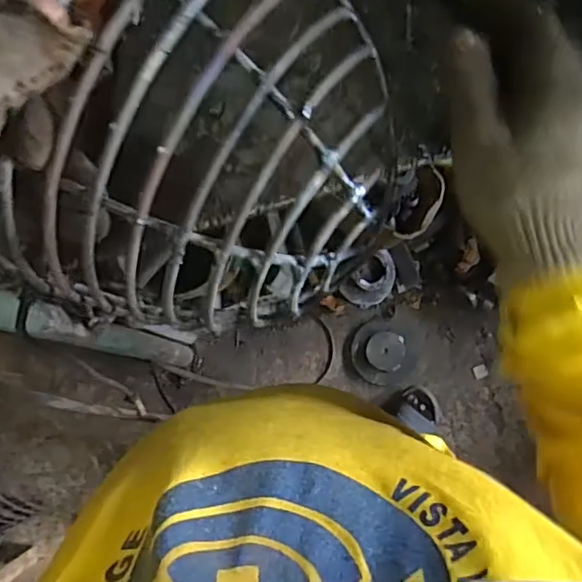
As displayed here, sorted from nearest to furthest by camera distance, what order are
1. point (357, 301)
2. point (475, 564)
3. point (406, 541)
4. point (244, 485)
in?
point (475, 564) < point (406, 541) < point (244, 485) < point (357, 301)

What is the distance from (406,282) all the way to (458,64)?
98.7 cm

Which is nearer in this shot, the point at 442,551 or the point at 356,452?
the point at 442,551

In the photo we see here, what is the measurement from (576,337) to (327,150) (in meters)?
0.16

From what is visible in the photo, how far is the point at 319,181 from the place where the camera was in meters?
0.29

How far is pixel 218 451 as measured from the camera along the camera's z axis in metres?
0.31

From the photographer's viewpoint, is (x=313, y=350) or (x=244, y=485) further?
(x=313, y=350)

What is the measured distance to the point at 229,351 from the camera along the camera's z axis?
1358 millimetres

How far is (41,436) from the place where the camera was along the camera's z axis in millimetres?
1406

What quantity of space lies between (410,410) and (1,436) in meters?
0.89

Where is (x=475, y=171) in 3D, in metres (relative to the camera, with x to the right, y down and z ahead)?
(0.096, -0.061, 0.302)

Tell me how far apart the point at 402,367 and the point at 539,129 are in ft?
3.47

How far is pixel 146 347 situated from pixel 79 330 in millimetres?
287

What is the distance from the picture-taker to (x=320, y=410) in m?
0.34

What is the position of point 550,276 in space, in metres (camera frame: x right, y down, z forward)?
(0.134, -0.008, 0.293)

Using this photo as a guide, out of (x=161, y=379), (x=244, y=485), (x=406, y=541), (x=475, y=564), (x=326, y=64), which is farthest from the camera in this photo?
(x=161, y=379)

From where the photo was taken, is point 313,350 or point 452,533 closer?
point 452,533

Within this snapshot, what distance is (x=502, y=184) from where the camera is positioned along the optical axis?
29.5cm

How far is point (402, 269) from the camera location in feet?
4.12

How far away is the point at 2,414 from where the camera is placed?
136.8 cm

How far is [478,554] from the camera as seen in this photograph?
0.781 ft

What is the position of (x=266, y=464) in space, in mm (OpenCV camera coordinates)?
(-11, 88, 296)

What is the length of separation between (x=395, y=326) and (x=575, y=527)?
39.11 inches
